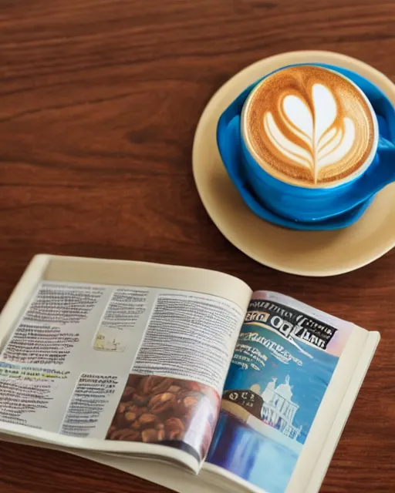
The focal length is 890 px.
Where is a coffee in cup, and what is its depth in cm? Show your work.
Pixel: (310, 126)
Endpoints: (244, 105), (375, 149)
Apparent size = √((375 - 244)² + (149 - 105)²) = 138 px
True size ≈ 9.0 cm
Depth = focal length × true size / apparent size = 890 × 9.0 / 138 = 58.0 cm
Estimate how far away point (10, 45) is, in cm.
72.3
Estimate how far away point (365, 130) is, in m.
0.571
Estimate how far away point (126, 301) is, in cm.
59.3
